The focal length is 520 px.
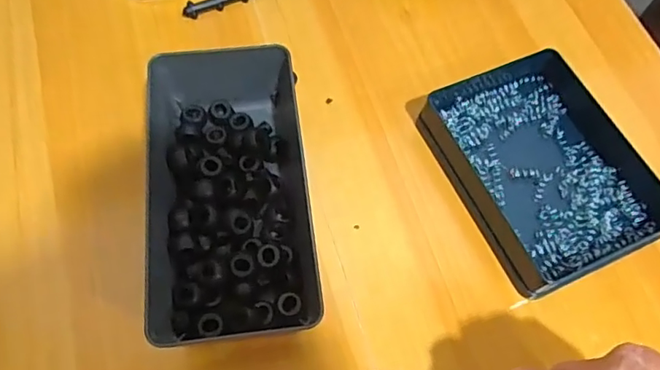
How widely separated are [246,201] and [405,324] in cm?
12.4

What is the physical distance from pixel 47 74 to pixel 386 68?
0.829ft

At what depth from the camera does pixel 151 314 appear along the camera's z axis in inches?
10.55

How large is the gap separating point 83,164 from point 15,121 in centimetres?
6.5

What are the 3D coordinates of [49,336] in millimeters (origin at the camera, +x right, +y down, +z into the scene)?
(-164, 89, 306)

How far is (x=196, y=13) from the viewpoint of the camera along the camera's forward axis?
0.411 m

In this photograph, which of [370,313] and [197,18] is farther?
[197,18]

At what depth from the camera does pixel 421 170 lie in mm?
364

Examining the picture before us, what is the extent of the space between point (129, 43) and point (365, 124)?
192mm

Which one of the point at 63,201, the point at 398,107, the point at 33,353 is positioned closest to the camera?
the point at 33,353

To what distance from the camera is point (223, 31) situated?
0.409 meters

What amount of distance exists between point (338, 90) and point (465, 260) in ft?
0.500

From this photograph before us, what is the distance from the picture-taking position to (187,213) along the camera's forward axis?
0.314 meters

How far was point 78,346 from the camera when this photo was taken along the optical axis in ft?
0.999

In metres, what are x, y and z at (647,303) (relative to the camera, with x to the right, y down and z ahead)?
(0.199, 0.074, 0.330)

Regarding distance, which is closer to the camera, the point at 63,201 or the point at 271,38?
the point at 63,201

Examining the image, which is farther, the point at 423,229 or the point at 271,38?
the point at 271,38

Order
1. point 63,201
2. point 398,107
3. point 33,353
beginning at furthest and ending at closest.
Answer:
1. point 398,107
2. point 63,201
3. point 33,353

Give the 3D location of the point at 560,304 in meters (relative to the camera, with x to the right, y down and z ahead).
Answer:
(0.143, 0.074, 0.326)

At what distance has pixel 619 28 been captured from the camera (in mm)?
424

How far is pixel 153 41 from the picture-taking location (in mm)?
403

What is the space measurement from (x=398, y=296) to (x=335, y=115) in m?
0.137

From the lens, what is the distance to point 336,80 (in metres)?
0.393
